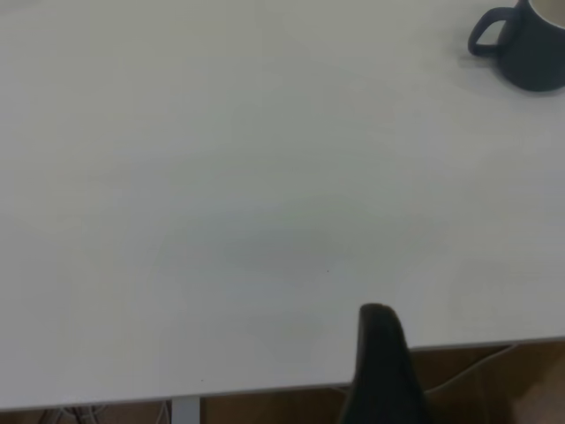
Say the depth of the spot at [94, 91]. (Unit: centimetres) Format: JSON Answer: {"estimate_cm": 58.1}
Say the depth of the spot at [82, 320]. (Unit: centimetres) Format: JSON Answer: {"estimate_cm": 47.6}
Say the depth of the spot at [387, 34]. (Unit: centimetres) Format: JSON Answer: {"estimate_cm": 61.3}
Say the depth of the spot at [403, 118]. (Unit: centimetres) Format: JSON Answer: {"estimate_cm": 56.5}
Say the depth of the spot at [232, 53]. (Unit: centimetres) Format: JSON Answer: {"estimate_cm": 60.3}
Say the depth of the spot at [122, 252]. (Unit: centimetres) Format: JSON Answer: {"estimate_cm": 50.3}
